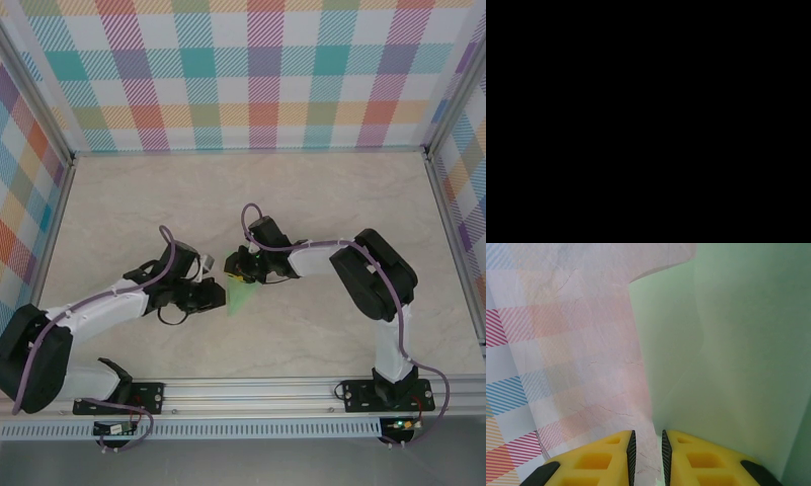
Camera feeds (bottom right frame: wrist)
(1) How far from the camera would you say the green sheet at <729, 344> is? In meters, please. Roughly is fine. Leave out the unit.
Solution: 0.06
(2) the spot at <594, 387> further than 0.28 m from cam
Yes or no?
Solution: no
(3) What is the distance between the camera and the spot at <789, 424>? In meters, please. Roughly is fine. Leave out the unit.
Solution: 0.05
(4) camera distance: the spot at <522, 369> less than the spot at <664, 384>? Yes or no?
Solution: no
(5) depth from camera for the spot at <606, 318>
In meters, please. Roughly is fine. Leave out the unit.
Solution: 0.11
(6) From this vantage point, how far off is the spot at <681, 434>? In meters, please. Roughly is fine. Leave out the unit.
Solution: 0.08
